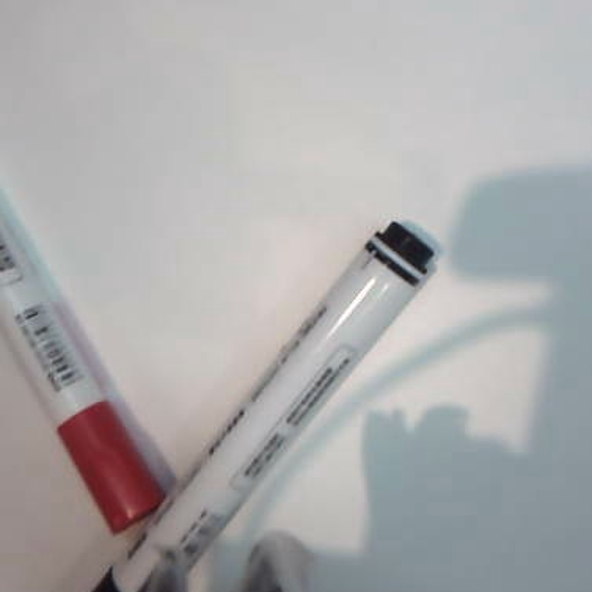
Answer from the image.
How far does the hand need to go straight ahead to be even with the red-capped marker @ x=27, y=306, in cm? I'd say 9.8 cm.
how far is the red-capped marker @ x=27, y=306 off the gripper centerline, left or right, in cm? Approximately 6.3 cm left.
